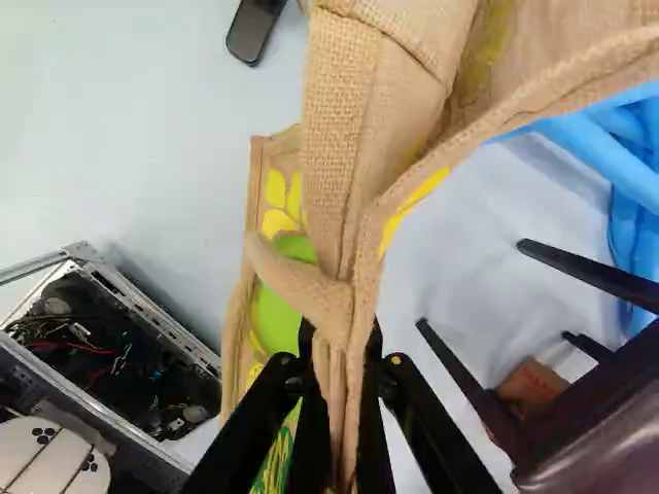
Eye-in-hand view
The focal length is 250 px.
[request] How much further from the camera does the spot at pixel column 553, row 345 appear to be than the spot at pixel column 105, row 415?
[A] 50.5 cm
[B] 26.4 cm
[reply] [A] 50.5 cm
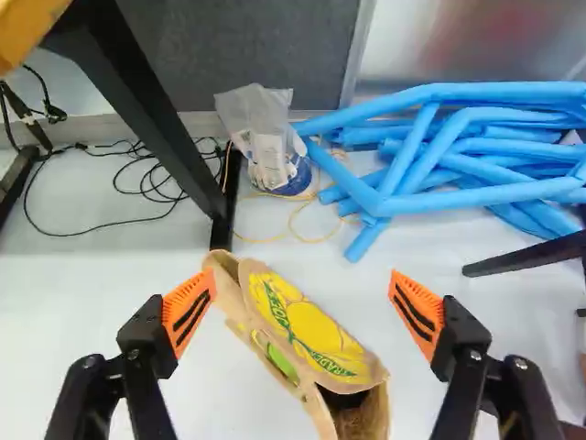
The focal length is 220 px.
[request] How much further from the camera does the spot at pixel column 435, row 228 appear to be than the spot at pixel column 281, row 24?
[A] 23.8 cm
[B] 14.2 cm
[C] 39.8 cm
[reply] [A] 23.8 cm
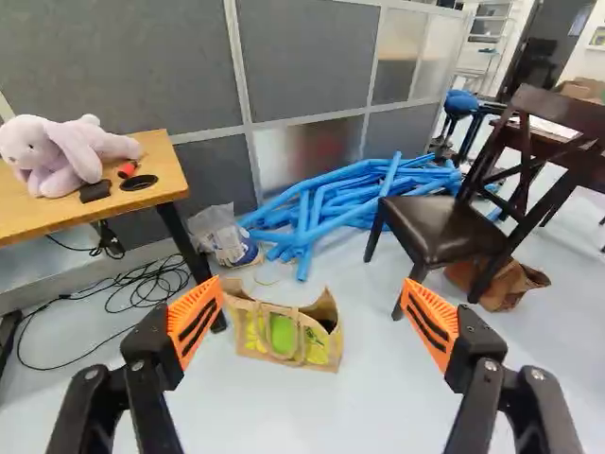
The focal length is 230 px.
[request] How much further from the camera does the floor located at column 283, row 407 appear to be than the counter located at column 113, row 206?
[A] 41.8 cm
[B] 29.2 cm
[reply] [B] 29.2 cm
